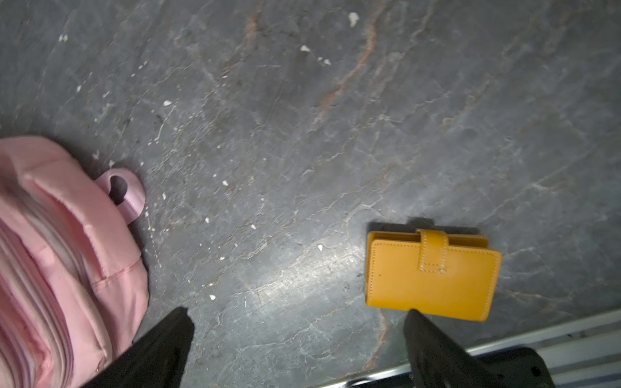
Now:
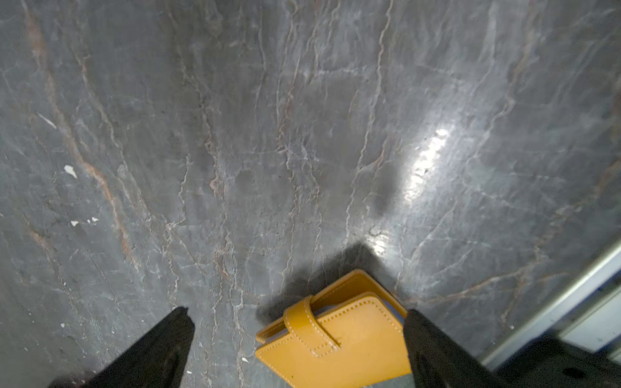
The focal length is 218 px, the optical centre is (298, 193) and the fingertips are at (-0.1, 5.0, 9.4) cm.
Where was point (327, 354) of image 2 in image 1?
[429, 272]
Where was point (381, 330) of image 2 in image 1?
[481, 277]
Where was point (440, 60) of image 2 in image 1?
out of view
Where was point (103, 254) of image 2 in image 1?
[298, 88]
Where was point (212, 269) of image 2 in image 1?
[377, 168]
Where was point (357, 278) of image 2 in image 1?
[483, 241]
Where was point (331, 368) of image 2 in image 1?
[417, 284]
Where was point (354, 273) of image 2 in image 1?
[483, 237]
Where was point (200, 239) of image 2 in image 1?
[394, 143]
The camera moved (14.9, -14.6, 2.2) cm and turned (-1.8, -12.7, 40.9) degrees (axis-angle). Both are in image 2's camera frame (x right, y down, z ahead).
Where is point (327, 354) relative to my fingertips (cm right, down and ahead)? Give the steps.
In image 1: (429, 272)
Lens distortion: small
With the camera's turn undone = (429, 272) rotated by (1.8, 12.7, -40.9) degrees = (526, 136)
Parallax in y = 136 - 354 = -218 px
Pixels from centre = 136 - 193 = -57 px
Depth = (focal length * move down - pixels from centre * move ahead) / parallax = (218 * (-14.6) - (-57) * 2.2) / (-218) = (-3182.8 - (-125.4)) / (-218) = -3057.4 / (-218) = 14.0 cm
Right of the camera ≈ 1.9 cm
Down from the camera ≈ 9.7 cm
Offset = (right, down, depth) - fingertips = (1.9, 9.7, 14.0) - (-0.1, 5.0, 9.4) = (2.0, 4.7, 4.6) cm
If I closed now, would that point be between the fingertips? no
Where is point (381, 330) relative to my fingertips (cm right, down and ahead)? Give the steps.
In image 1: (481, 277)
Lens distortion: small
With the camera's turn undone = (481, 277) rotated by (1.8, 12.7, -40.9) degrees = (594, 94)
Parallax in y = 94 - 330 = -236 px
Pixels from centre = 94 - 193 = -99 px
Depth = (focal length * move down - pixels from centre * move ahead) / parallax = (218 * (-14.6) - (-99) * 2.2) / (-236) = (-3182.8 - (-217.8)) / (-236) = -2965 / (-236) = 12.6 cm
Right of the camera ≈ 4.8 cm
Down from the camera ≈ 7.5 cm
Offset = (right, down, depth) - fingertips = (4.8, 7.5, 12.6) - (-0.1, 5.0, 9.4) = (4.9, 2.5, 3.2) cm
If I closed now, would that point be between the fingertips? no
